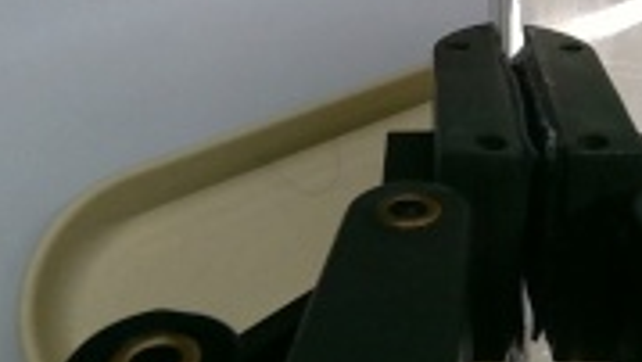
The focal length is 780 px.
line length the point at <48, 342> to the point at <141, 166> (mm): 43
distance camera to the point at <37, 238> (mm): 193
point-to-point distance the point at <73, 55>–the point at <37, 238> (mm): 52
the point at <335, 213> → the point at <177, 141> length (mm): 45
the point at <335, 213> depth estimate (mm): 208
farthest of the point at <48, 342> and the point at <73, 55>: point at <73, 55>
